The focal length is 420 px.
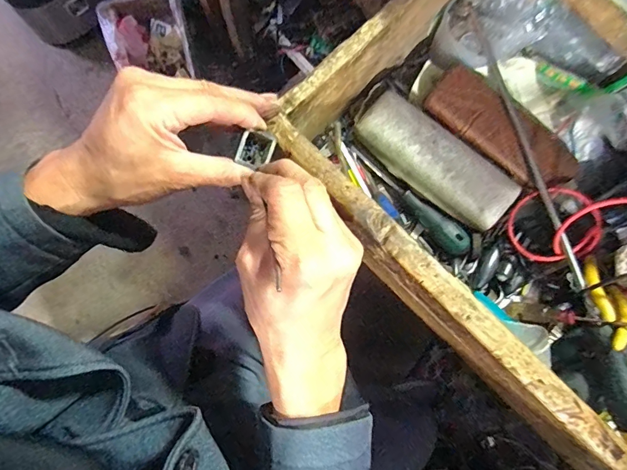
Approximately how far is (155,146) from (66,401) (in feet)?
0.59

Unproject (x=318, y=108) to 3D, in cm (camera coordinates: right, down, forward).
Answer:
(0.4, -10.9, 35.8)

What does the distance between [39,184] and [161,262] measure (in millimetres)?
790

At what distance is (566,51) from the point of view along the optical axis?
1.248 feet

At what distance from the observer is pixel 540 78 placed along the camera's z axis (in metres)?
0.39

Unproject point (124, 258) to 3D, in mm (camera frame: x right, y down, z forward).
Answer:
(-463, 58, 1016)

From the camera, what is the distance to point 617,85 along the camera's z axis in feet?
1.22

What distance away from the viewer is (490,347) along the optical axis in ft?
0.92

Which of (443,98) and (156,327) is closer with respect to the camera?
(443,98)

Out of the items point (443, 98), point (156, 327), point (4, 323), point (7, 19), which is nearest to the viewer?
point (4, 323)

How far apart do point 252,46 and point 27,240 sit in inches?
30.18

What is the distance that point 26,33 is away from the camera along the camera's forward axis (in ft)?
3.66

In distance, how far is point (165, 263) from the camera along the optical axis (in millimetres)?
1032

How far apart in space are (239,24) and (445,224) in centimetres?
73.4

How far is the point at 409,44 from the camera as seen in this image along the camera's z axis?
0.41 metres

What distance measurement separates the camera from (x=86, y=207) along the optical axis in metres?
0.28

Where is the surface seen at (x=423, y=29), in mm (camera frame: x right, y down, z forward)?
(105, -198, 399)

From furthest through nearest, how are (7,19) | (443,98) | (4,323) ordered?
(7,19)
(443,98)
(4,323)

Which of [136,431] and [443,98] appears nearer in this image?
[136,431]

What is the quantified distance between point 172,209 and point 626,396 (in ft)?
3.15

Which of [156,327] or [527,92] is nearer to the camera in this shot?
[527,92]

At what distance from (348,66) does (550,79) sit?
196 millimetres

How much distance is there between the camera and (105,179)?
270 mm
